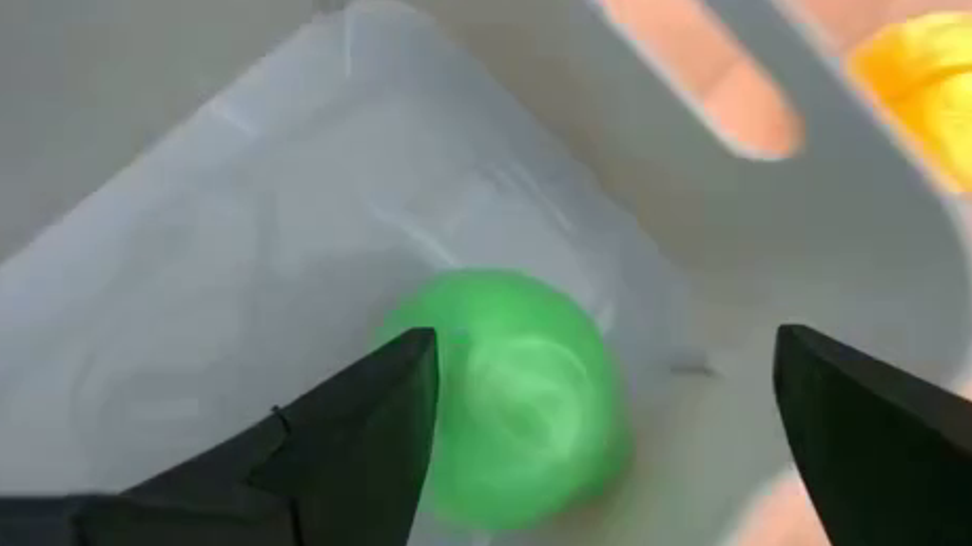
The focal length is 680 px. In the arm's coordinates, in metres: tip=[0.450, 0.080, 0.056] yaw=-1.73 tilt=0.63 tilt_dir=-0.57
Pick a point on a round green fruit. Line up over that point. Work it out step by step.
Round green fruit: at (502, 397)
Where the gripper would land: (564, 356)
Error right in the picture ≈ -0.011 m
Error up in the picture ≈ -0.008 m
Picture right, in the arm's axes = (cos(yaw), sin(yaw)) = (cos(-1.73), sin(-1.73)) = (-0.159, -0.987)
Picture up, in the arm's axes = (-sin(yaw), cos(yaw)) = (0.987, -0.159)
Move = error right · picture right + error up · picture up = -0.011 · (-0.159, -0.987) + (-0.008) · (0.987, -0.159) = (-0.006, 0.012) m
New position = tip + move = (0.450, 0.080) + (-0.006, 0.012) = (0.444, 0.092) m
Length of the move = √((-0.006)² + 0.012²) = 0.013 m
Lined up to begin with (within 0.02 m)? 0.013 < 0.02, so yes
